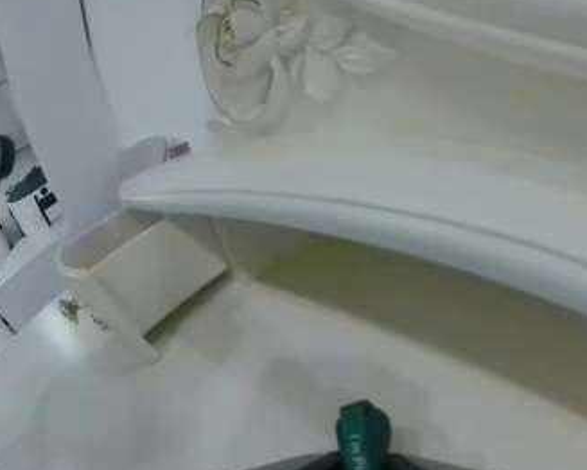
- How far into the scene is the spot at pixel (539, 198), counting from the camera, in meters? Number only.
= 0.071
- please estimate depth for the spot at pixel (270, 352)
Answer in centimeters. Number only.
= 15.4
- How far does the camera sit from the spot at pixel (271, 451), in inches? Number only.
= 3.9
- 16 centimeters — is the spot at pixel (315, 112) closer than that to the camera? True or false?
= false
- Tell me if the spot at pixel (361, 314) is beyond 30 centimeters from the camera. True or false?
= false
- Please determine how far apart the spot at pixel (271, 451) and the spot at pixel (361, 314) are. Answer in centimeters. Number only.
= 9.6
